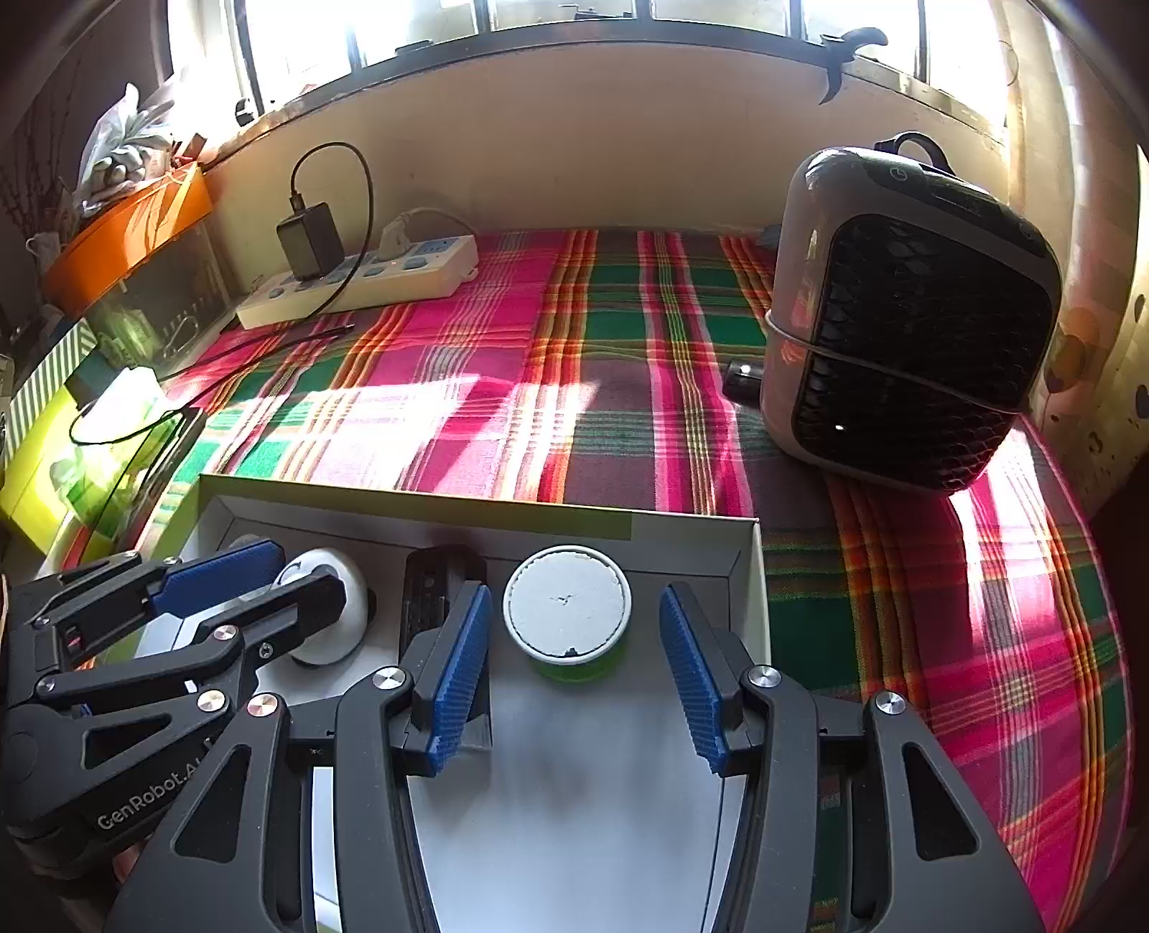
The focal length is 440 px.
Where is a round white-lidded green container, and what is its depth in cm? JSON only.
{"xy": [568, 611], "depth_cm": 11.2}
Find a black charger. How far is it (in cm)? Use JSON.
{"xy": [312, 243], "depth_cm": 29.8}
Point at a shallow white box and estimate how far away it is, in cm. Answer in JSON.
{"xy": [475, 514], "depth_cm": 13.7}
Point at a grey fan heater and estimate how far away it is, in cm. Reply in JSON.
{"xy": [905, 316], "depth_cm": 10.4}
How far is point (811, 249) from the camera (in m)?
0.113
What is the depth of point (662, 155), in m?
0.312
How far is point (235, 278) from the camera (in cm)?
41.3
